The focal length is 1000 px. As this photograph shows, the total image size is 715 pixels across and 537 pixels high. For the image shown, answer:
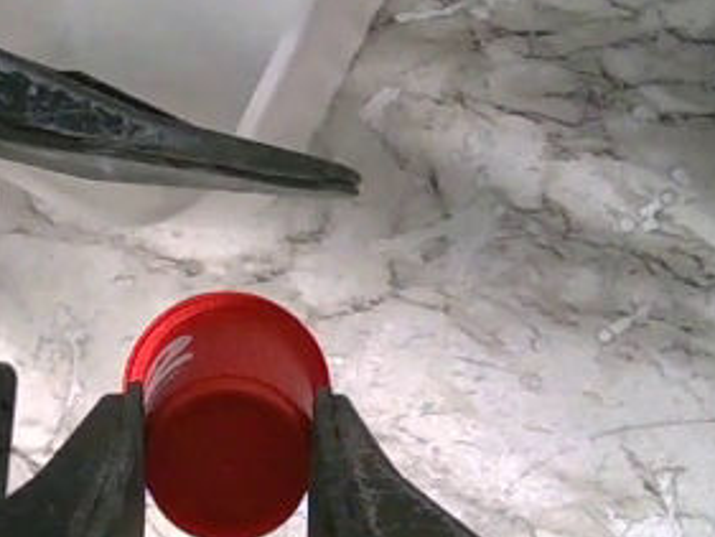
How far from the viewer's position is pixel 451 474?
33.6 cm

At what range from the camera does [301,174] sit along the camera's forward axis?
0.589 feet

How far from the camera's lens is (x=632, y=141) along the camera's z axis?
332mm

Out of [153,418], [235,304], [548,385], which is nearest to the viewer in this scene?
[153,418]

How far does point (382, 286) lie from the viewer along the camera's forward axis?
355mm

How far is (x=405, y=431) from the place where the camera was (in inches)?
13.52

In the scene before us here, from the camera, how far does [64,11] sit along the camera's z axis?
422 millimetres

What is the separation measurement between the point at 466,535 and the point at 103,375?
0.320 meters

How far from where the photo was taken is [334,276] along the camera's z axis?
0.362 m

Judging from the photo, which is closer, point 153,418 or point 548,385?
point 153,418

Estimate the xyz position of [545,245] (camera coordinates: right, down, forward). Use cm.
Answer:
(6.0, -0.7, 33.7)

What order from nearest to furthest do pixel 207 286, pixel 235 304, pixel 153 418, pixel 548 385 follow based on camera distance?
pixel 153 418
pixel 235 304
pixel 548 385
pixel 207 286

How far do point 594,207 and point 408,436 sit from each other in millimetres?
97

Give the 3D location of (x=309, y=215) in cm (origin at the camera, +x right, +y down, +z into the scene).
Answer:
(-1.9, -1.9, 37.0)

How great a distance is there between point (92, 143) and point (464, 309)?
19.8 centimetres

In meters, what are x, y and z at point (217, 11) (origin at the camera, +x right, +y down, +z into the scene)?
(-0.056, -0.102, 0.396)

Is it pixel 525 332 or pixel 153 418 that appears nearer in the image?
pixel 153 418

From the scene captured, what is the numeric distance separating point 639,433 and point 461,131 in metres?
0.117

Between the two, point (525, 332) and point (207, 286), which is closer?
point (525, 332)

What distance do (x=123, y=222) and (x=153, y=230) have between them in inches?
0.58

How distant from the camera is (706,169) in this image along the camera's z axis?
323mm

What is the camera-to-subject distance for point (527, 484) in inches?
12.85

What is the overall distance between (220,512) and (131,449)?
0.089 feet
